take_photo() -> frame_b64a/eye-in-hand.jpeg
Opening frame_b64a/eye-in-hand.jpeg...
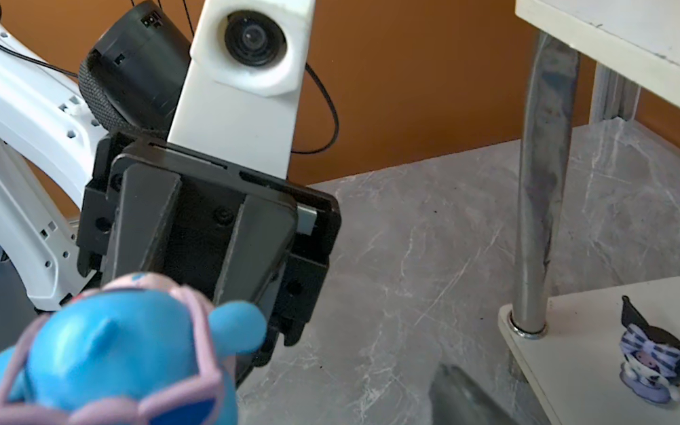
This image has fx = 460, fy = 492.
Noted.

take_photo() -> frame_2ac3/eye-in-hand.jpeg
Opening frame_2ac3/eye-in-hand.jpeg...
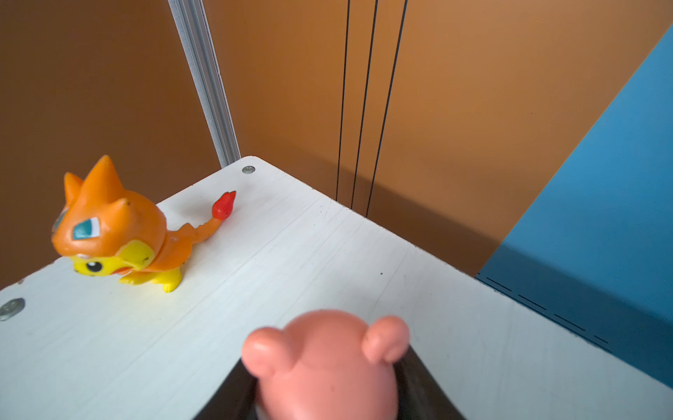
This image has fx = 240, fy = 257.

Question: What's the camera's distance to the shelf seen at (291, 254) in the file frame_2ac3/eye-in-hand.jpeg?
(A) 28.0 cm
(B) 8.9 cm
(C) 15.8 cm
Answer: (C) 15.8 cm

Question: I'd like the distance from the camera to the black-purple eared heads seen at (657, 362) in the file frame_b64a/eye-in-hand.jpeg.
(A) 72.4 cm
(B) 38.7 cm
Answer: (B) 38.7 cm

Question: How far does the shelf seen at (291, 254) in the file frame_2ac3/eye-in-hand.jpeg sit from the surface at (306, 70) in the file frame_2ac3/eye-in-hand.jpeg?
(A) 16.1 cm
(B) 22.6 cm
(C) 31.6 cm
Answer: (C) 31.6 cm

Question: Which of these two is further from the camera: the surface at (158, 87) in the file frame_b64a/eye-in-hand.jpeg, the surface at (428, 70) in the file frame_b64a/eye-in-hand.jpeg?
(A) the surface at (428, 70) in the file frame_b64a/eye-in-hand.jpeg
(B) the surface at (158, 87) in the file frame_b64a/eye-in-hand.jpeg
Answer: (A) the surface at (428, 70) in the file frame_b64a/eye-in-hand.jpeg

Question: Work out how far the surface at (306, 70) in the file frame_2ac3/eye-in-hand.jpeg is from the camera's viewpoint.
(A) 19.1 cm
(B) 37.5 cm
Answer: (B) 37.5 cm

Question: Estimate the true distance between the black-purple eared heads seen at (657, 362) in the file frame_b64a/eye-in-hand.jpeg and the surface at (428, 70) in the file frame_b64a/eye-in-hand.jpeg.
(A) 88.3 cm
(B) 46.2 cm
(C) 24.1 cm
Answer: (B) 46.2 cm

